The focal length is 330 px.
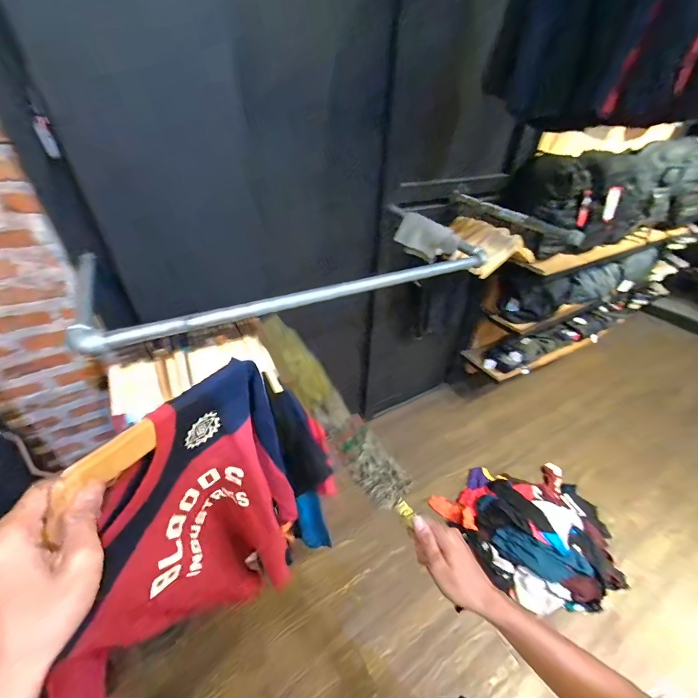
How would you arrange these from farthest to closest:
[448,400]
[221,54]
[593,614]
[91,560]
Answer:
[448,400]
[593,614]
[221,54]
[91,560]

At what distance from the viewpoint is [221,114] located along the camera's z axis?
0.825m

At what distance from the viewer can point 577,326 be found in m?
2.005

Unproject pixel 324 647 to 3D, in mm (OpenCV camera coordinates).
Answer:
(-88, 1095, 1205)

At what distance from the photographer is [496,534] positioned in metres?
1.326

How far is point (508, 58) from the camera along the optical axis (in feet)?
3.197

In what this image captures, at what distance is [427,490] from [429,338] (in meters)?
1.126

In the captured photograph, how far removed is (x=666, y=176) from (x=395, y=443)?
2093 millimetres

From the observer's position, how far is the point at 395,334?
204.3 centimetres

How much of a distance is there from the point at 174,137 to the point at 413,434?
81.42 inches

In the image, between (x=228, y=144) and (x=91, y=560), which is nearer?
(x=91, y=560)

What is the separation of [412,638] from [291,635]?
1.479 feet

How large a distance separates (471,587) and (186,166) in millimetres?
1072

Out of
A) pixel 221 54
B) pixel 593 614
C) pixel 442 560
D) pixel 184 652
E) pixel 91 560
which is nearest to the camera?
pixel 91 560

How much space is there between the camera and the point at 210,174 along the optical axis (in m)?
0.892

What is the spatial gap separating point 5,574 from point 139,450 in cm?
10.2

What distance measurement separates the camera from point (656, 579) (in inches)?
51.56

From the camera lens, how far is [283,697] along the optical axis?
1.100 metres

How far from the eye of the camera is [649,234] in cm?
176.6

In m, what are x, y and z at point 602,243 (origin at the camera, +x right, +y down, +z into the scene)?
(1.263, -0.527, 1.637)

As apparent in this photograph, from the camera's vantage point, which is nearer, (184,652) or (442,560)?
(442,560)

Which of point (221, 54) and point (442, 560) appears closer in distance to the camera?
point (442, 560)

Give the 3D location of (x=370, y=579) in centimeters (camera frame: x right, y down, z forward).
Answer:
(8.5, 93.0, 132.5)
